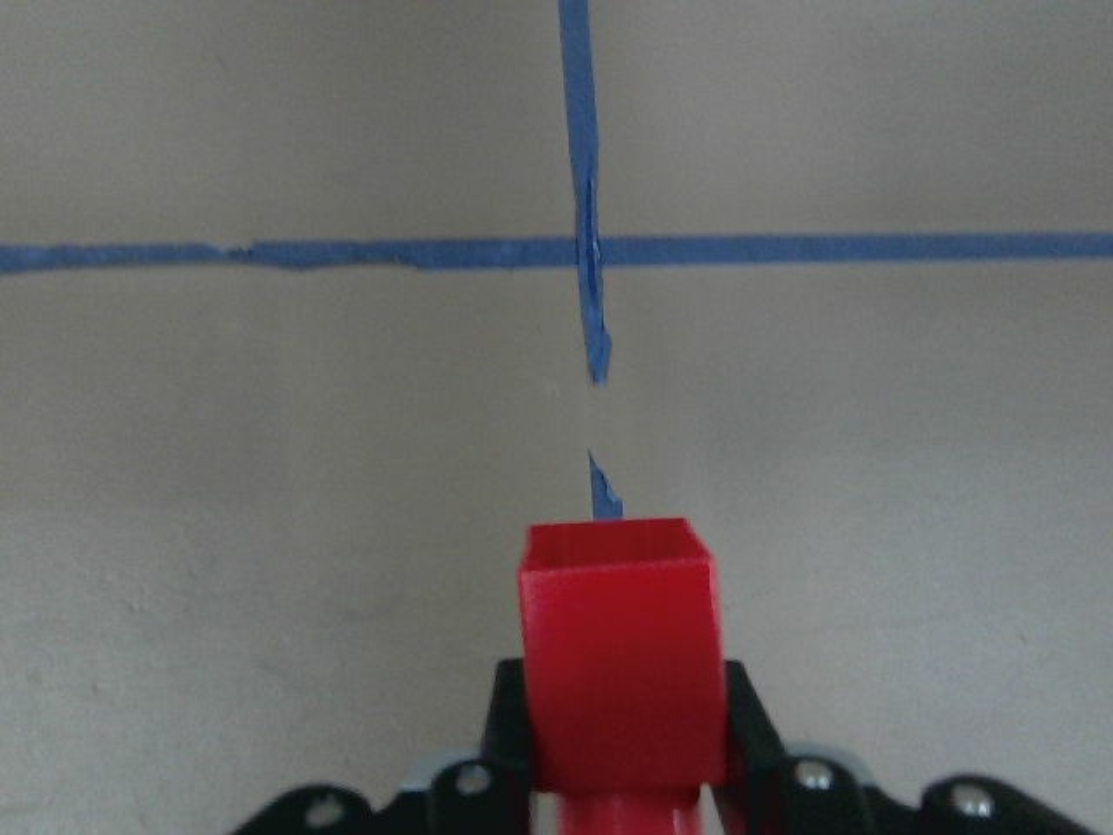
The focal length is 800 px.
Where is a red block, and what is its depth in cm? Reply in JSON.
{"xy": [619, 607], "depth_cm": 12.5}
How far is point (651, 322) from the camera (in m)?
0.27
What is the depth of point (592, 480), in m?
0.26
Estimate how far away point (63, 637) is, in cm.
23.5
